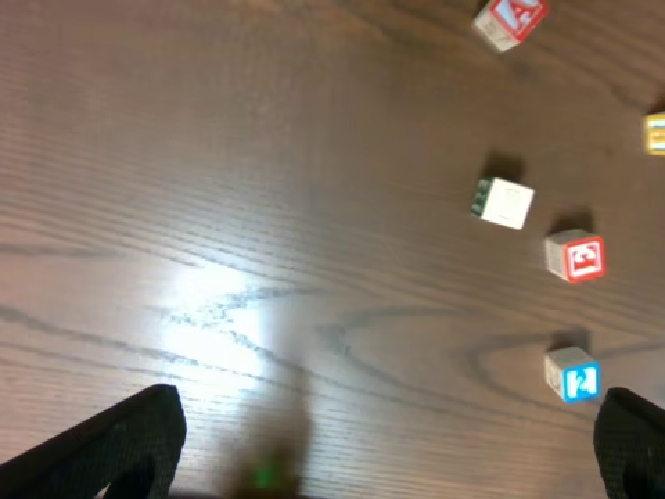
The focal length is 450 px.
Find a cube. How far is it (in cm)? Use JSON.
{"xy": [571, 368], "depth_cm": 34.8}
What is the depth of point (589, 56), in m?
0.324
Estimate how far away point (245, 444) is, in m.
0.358
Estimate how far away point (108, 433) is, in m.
0.071
